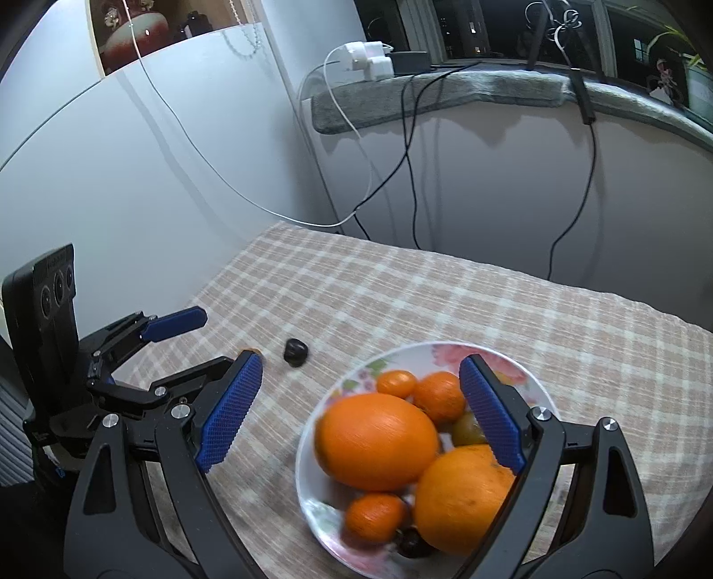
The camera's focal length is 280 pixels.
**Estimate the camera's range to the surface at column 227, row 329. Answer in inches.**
12.4 inches

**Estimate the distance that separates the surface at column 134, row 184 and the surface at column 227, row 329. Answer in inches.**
10.0 inches

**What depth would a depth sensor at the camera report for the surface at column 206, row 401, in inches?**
2.9 inches

